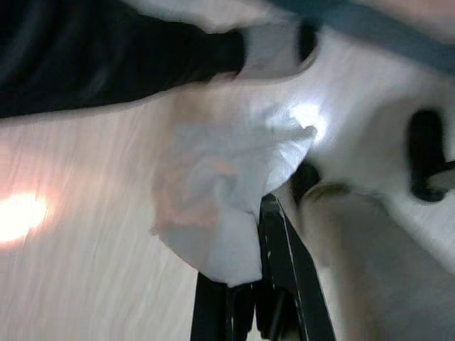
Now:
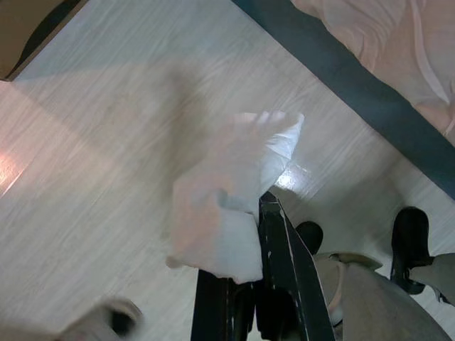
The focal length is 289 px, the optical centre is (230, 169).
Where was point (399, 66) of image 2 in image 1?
out of view
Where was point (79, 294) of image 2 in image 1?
[127, 299]
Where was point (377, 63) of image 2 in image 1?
out of view
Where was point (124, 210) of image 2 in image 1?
[133, 214]
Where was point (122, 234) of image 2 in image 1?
[142, 236]
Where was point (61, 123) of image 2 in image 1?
[43, 155]
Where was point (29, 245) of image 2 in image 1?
[67, 272]
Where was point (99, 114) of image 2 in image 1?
[72, 133]
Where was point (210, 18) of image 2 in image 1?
out of view
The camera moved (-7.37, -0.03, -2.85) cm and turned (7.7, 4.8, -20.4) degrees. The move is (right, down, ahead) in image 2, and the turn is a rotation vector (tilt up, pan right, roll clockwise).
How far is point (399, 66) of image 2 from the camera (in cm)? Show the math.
Same point in image 1: out of view, so can't triangulate
Estimated depth: about 37.7 cm
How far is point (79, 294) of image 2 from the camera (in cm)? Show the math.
Same point in image 1: (127, 299)
Lens distortion: small
Corrected for the turn = (127, 299) rotated by (-7.7, -4.8, 20.4) degrees = (40, 300)
Parallax in x = 40 - 79 = -39 px
Pixels from centre = 40 - 230 = -190 px
Depth = (focal length * move right - pixels from centre * move ahead) / parallax = (289 * (-7.37) - (-190) * (-2.85)) / (-39) = (-2129.93 - 541.5) / (-39) = -2671.43 / (-39) = 68.5 cm
